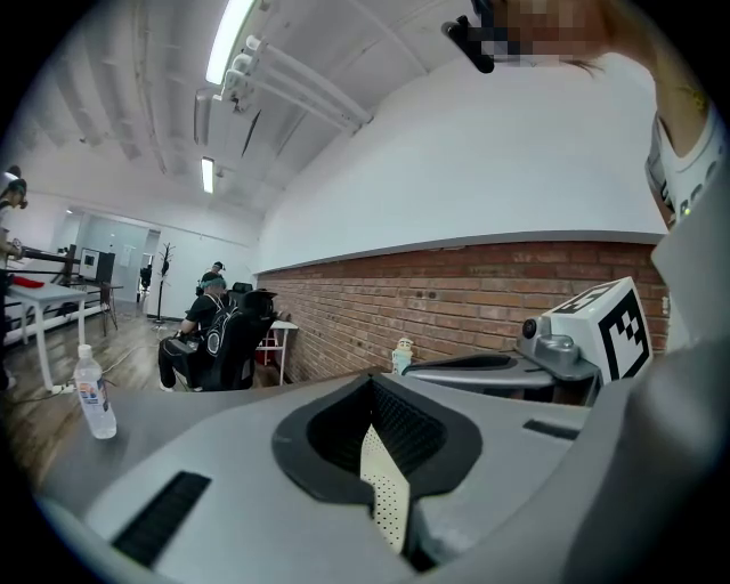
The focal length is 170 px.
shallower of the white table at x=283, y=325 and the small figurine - the small figurine
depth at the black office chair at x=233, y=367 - 95.0 cm
